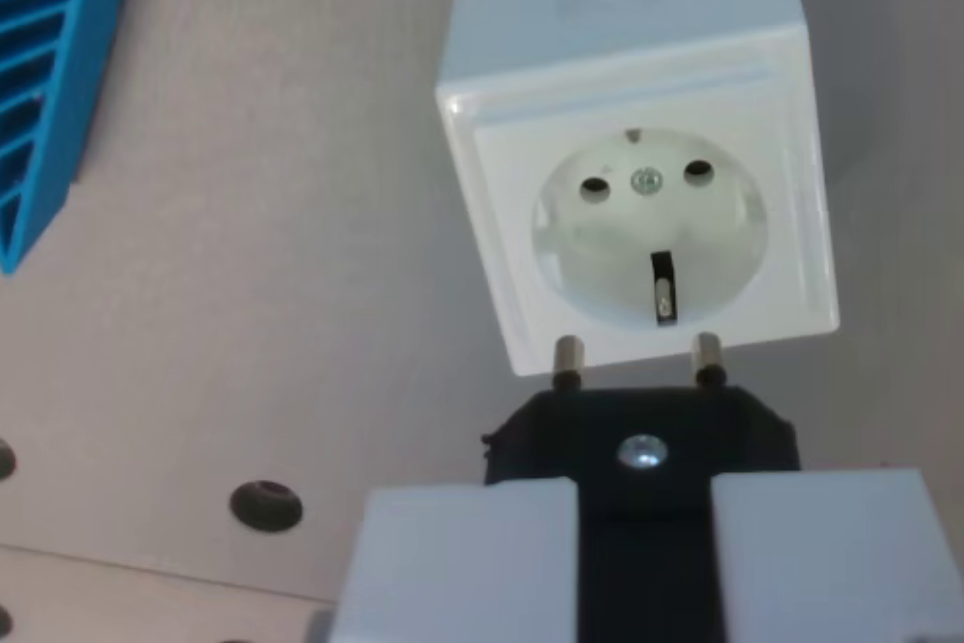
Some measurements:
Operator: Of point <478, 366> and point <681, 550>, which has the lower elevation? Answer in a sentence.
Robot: It's point <478, 366>.
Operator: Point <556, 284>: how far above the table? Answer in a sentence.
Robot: It's 0.049 m up.
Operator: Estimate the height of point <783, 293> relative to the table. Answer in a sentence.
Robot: It's 0.050 m up.
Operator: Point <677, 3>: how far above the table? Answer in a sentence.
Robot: It's 0.030 m up.
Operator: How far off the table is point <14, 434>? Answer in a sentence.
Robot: Its height is 0.000 m.
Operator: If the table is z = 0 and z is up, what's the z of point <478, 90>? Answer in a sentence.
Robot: Its height is 0.048 m.
